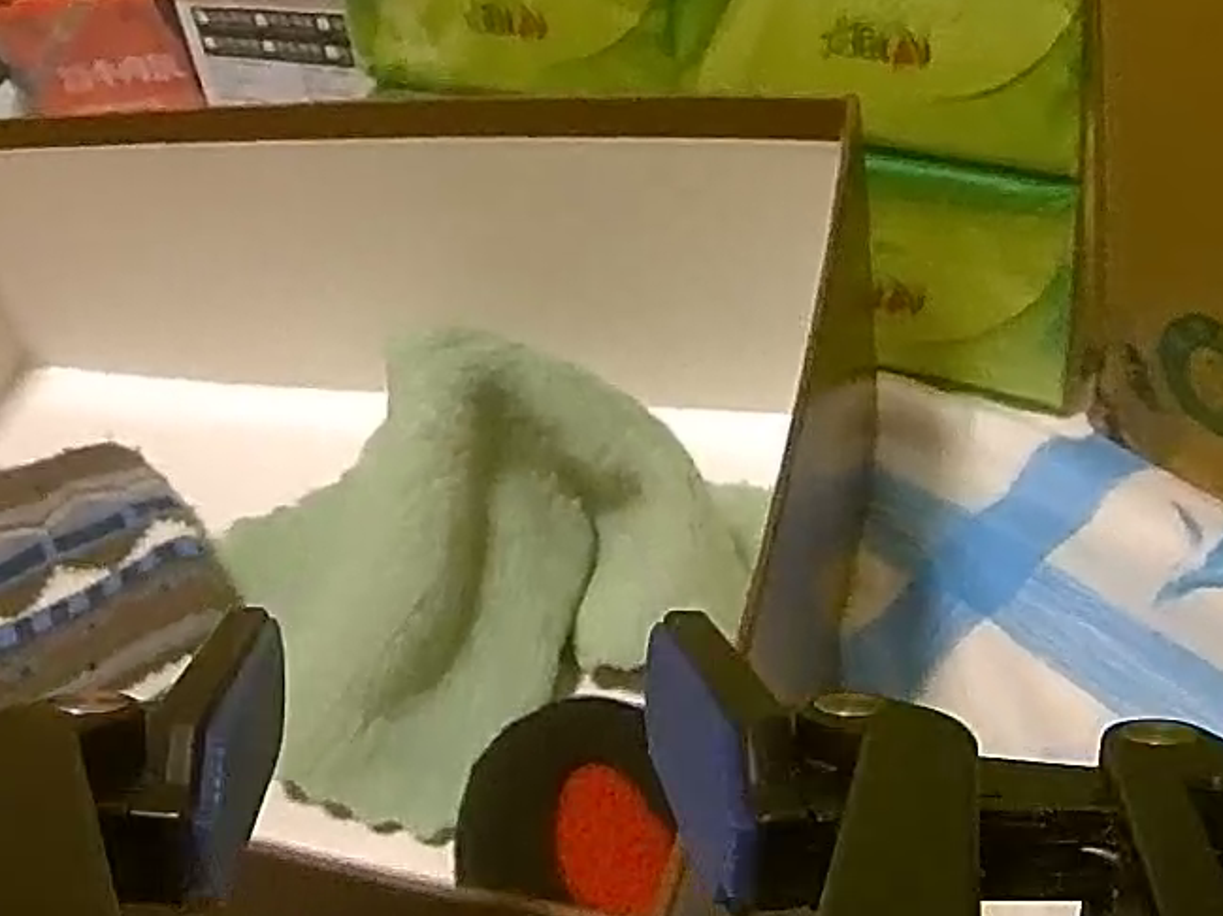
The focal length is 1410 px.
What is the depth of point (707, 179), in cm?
39.4
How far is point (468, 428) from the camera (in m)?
0.36
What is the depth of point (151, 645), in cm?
37.7
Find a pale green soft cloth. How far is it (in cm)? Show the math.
Position in the image: (504, 545)
Edges: (291, 787), (638, 405)
Size in the image = sqrt((638 - 291)^2 + (787 - 405)^2) = 516 px
Real size: about 13.7 cm
Distance from the camera = focal length * real size / size in the image = 1410 * 13.7 / 516 = 37.4 cm
